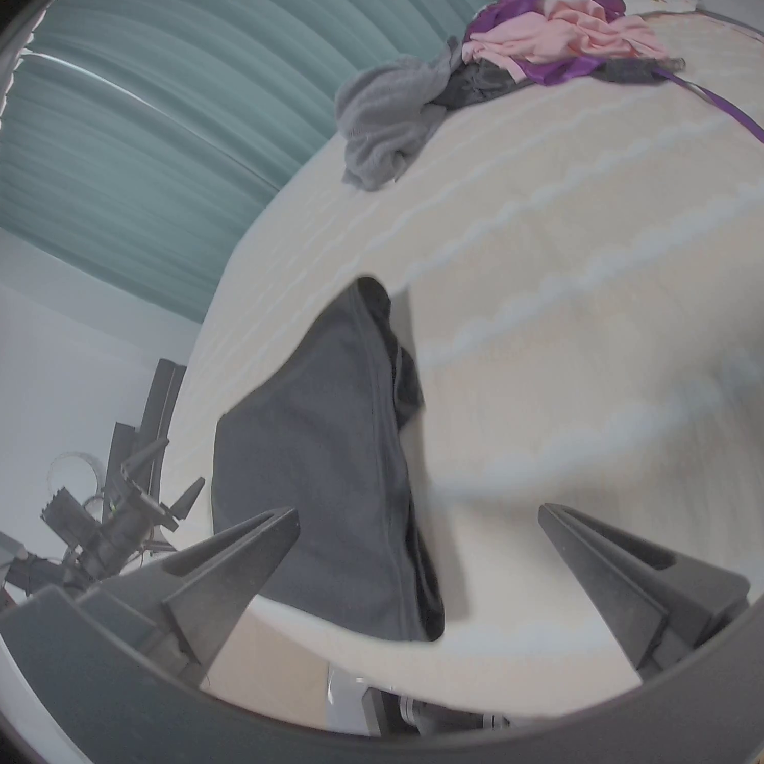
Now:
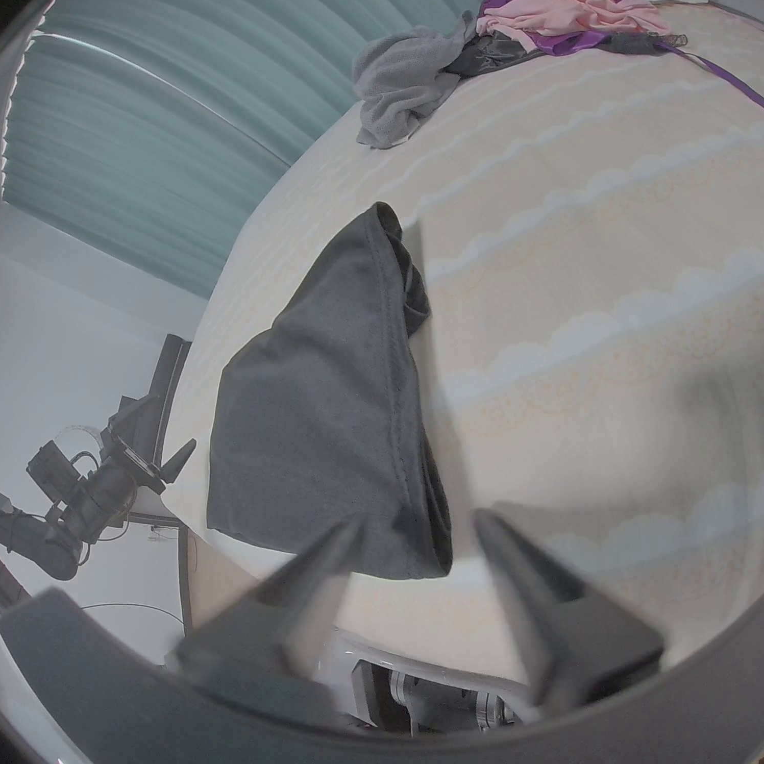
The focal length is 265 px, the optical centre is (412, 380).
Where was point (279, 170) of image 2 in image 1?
[266, 194]
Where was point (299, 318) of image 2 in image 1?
[292, 390]
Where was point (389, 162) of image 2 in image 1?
[376, 209]
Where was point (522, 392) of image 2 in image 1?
[513, 500]
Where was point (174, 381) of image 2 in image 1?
[167, 406]
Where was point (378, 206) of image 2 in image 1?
[362, 282]
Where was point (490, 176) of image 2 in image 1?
[482, 245]
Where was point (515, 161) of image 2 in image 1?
[508, 227]
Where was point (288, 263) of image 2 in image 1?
[278, 310]
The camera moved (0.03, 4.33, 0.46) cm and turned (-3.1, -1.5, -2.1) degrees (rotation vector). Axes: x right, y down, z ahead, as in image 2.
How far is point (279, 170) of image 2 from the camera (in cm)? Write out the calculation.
Match in image 1: (266, 194)
Lens distortion: too large to triangulate
Depth ≈ 121.5 cm
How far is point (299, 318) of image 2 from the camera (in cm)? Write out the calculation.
Match in image 1: (292, 390)
Lens distortion: small
Without the rotation = (292, 390) rotated by (3.1, 1.5, 2.1) degrees = (300, 371)
Parallax in y = 371 - 318 = 53 px
Pixels from centre = 371 - 380 = -9 px
Depth = (focal length * move down - pixels from centre * move ahead) / parallax = (265 * 4.33 - (-9) * 0.46) / 53 = (1147.45 - (-4.14)) / 53 = 1151.59 / 53 = 21.7 cm
